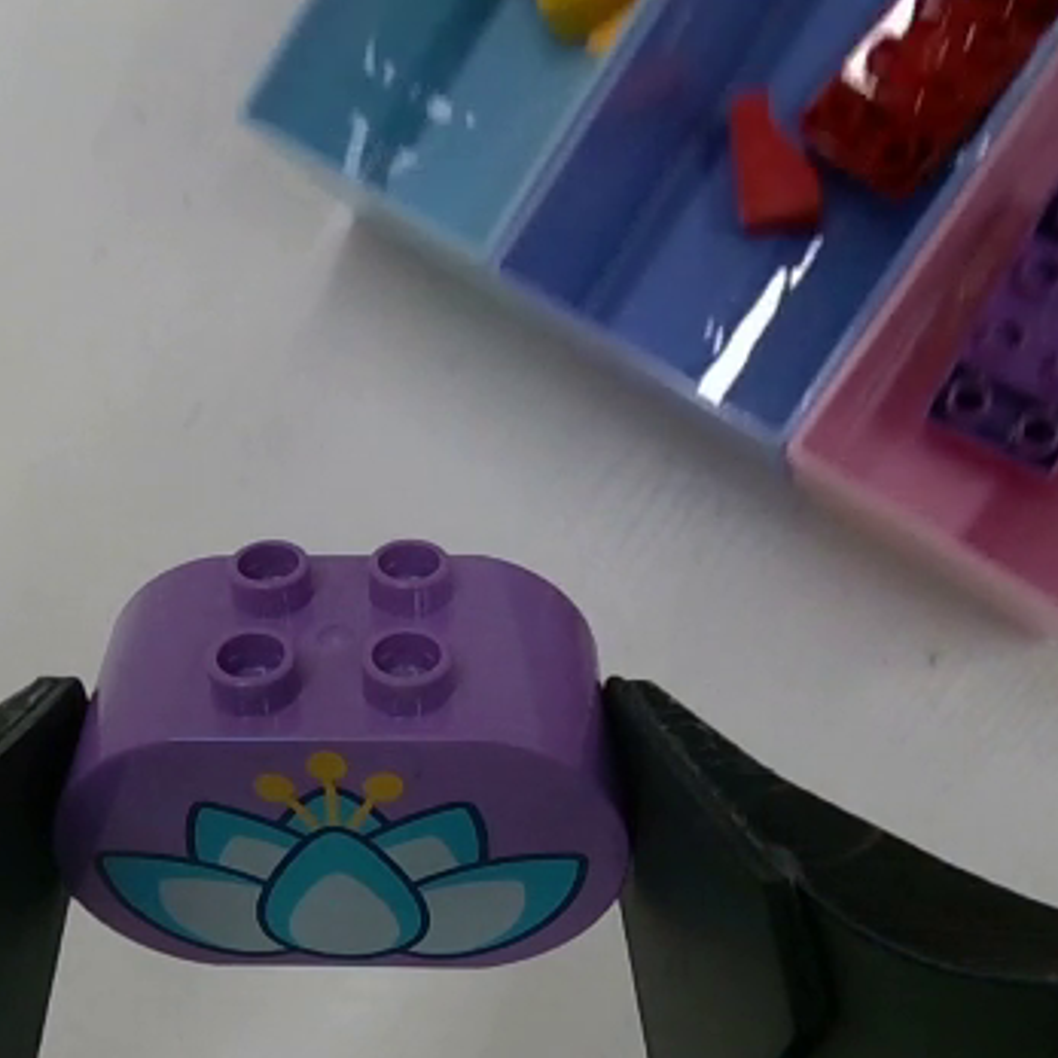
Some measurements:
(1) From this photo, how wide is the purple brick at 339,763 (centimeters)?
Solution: 5.5
